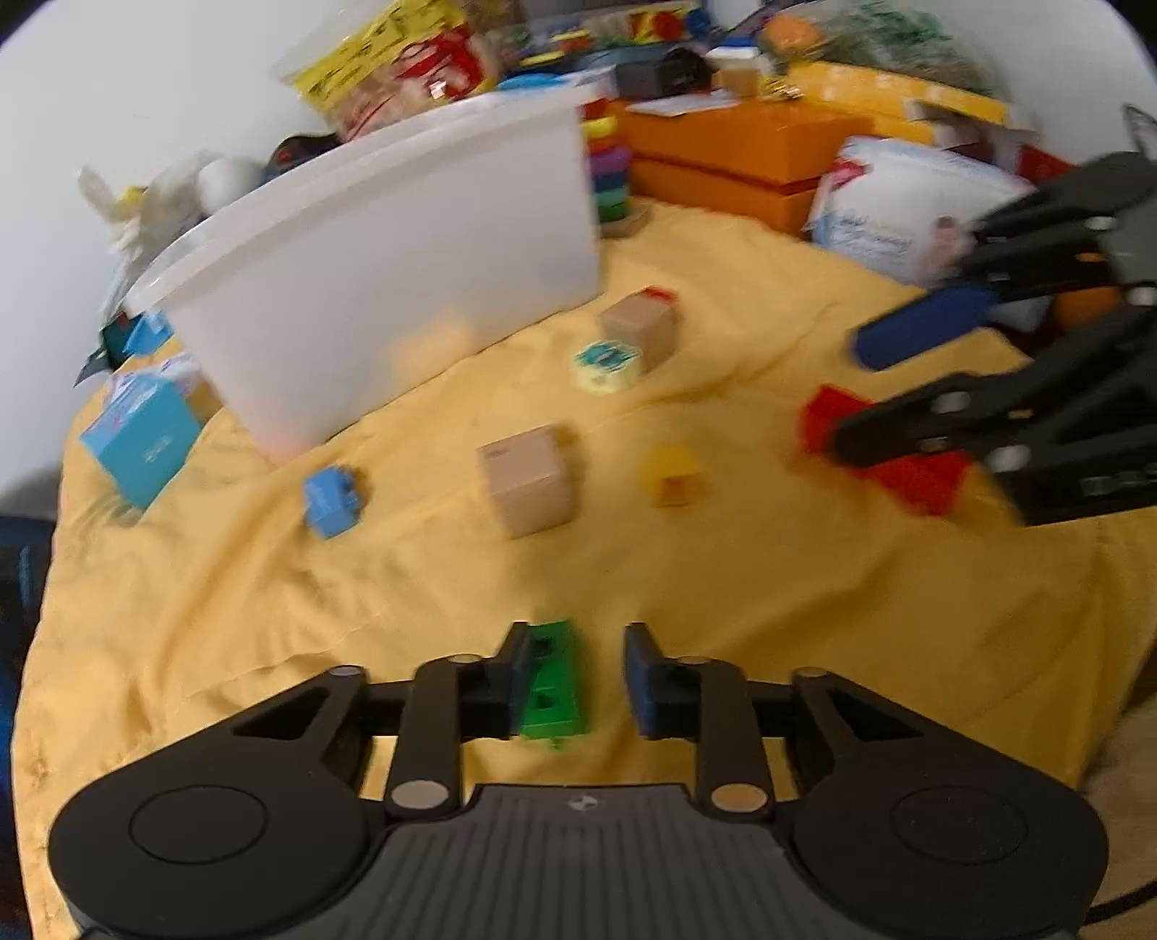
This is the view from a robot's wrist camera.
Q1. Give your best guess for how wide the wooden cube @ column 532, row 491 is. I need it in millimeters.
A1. ~30 millimetres.

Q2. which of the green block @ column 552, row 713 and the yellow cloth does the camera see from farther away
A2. The yellow cloth.

